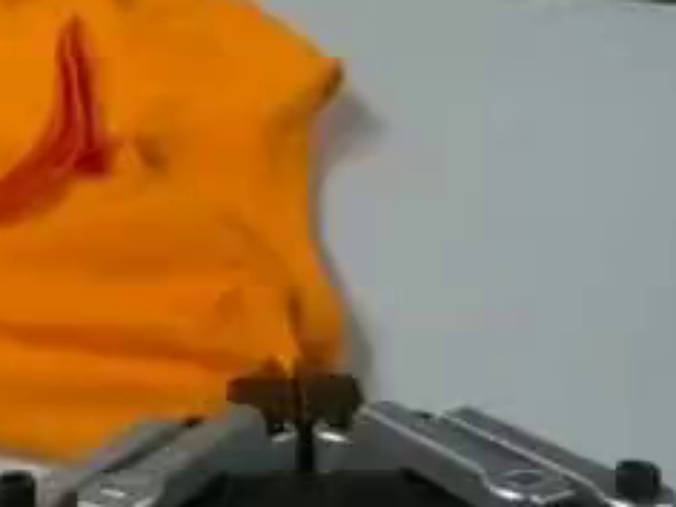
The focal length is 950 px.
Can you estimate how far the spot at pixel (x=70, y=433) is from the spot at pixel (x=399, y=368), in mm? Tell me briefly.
Somewhere around 85 millimeters.
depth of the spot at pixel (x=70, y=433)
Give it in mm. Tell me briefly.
I'd say 222 millimeters.
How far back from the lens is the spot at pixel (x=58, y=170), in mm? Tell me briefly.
The depth is 317 millimeters.
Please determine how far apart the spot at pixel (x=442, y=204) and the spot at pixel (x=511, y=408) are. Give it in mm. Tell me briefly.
Roughly 100 millimeters in a straight line.
